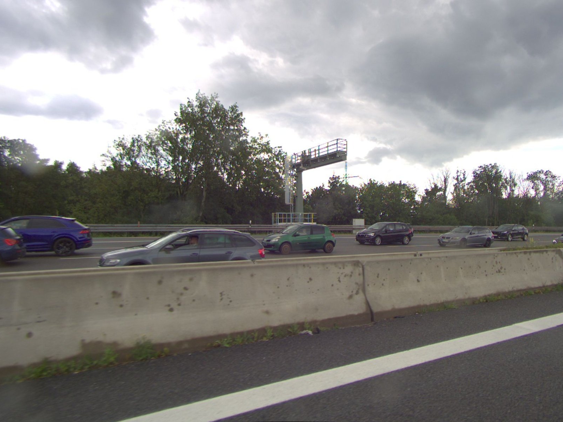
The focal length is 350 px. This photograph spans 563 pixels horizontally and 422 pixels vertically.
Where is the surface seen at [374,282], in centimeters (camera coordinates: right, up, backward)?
(144, -107, -529)

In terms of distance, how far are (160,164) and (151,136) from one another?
173 inches

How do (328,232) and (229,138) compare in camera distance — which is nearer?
(328,232)

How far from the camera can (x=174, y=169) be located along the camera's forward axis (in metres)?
59.7

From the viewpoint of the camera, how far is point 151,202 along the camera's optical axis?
55412 millimetres

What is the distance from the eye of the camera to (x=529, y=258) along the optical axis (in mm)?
7341

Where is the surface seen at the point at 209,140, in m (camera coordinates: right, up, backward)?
(-9.82, 9.31, -47.77)

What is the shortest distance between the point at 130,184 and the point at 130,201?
3.88 meters

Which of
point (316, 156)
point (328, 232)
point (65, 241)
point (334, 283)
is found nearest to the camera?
point (334, 283)

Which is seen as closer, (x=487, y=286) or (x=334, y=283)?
(x=334, y=283)

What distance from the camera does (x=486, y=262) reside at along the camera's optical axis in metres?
6.64

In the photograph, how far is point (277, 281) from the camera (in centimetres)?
456

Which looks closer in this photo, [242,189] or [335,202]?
[242,189]

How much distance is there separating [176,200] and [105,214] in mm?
10300

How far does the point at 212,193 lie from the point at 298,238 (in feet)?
138

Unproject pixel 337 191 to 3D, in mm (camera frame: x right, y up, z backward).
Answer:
(12707, 4114, -77457)

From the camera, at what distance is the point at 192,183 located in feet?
164

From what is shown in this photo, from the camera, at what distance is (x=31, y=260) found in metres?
13.1

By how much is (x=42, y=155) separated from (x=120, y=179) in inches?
1576

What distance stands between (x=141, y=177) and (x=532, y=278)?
52.7 meters

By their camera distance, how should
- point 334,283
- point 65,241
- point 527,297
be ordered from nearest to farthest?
point 334,283 → point 527,297 → point 65,241

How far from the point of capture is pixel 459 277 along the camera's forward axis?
620cm

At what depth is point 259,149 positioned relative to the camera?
201 feet
